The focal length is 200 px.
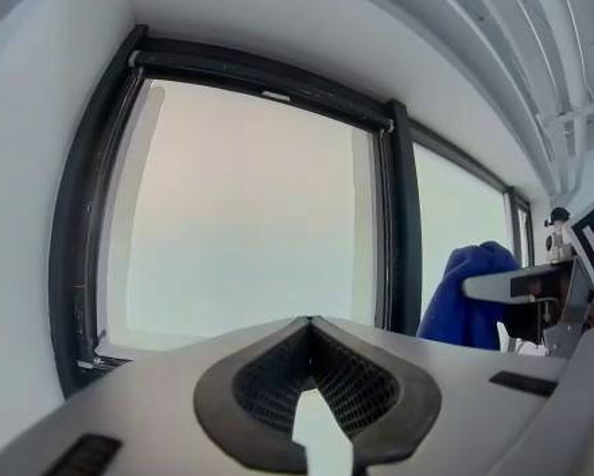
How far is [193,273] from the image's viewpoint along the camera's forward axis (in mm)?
475

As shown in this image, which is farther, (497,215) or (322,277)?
(497,215)

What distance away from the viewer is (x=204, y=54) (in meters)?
0.42

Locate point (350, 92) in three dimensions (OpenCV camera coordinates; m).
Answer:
(0.191, -0.523, 0.607)

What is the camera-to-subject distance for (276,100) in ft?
1.63

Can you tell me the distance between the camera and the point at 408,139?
0.64 meters

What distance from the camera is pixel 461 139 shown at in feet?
2.66

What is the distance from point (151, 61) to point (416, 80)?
821 mm

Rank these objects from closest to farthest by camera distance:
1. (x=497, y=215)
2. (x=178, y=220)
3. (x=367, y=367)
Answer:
1. (x=367, y=367)
2. (x=178, y=220)
3. (x=497, y=215)

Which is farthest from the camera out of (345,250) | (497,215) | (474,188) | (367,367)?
(497,215)

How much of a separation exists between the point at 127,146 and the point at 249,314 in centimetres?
54.4

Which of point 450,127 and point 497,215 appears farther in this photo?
point 497,215

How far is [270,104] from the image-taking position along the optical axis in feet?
1.87

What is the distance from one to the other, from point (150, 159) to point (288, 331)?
1.855 ft

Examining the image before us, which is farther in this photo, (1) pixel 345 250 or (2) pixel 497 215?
(2) pixel 497 215

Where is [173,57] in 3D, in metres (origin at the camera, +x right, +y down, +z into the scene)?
(-0.332, -0.455, 0.363)

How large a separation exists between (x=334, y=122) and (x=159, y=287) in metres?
0.75

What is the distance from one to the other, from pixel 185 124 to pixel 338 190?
1.662ft

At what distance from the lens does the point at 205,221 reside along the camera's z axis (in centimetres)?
49.2

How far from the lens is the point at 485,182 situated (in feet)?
3.92

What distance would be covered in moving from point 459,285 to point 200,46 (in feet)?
2.65

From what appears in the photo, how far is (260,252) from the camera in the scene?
54.0cm

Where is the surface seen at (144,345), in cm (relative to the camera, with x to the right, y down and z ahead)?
(-37.3, 27.1, 41.4)
